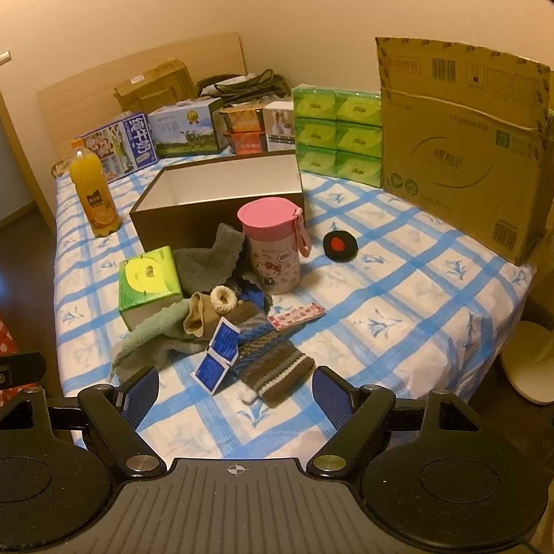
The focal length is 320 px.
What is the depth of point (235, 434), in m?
0.365
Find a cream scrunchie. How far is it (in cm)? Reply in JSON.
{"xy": [223, 297], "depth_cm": 49.1}
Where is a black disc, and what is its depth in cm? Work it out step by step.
Position in the image: (341, 246)
Edge pixels: (322, 246), (358, 246)
Span in pixels = 358 - 322 = 36 px
True span ≈ 6.9 cm
Distance from the camera = focal length · true span / span in pixels = 320 · 6.9 / 36 = 61.3 cm
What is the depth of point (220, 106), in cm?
104.6
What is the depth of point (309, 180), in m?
0.825
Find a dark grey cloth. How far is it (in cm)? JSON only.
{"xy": [211, 260], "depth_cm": 50.1}
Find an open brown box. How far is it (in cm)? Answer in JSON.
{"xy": [190, 222], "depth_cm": 59.6}
